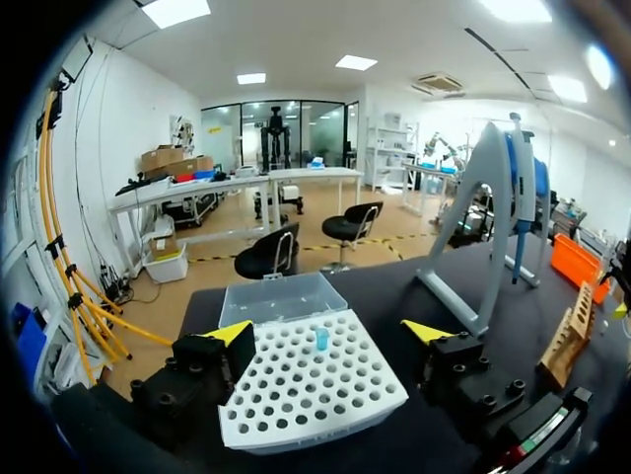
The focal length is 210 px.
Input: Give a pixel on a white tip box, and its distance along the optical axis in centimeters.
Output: (296, 386), 12 centimetres
